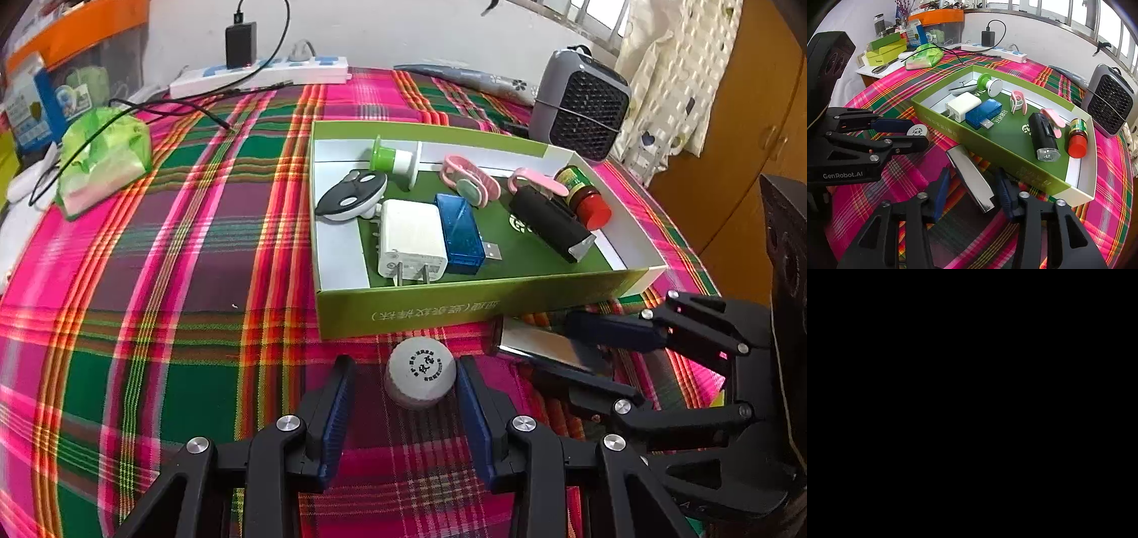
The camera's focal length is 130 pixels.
(1) Is the small white bottle at (917, 131) or the spot at pixel (875, 80) the nearer one? Answer in a sentence.
Solution: The nearer to the camera, of the small white bottle at (917, 131) and the spot at pixel (875, 80), is the small white bottle at (917, 131).
(2) Roughly how far is the small white bottle at (917, 131) from the red-capped bottle at (1077, 139) in the actual scene? Report lengths in m. A rough figure will do. Answer in a sentence.
Solution: The small white bottle at (917, 131) and the red-capped bottle at (1077, 139) are 0.19m apart.
(3) Does the gap between the lens and the spot at pixel (995, 129) exceed 0.093m?
Solution: Yes.
(4) What is the distance between the camera and the black torch at (1045, 134)? Report lengths in m. A rough figure will do. Answer in a sentence.
Solution: From the viewpoint of this photo, the black torch at (1045, 134) is 0.13m away.
(5) How far does the camera sit from the flat silver bar at (973, 180)? Report lengths in m. A rough figure will do. Answer in a sentence.
Solution: The estimated depth of the flat silver bar at (973, 180) from the camera is 0.11m.
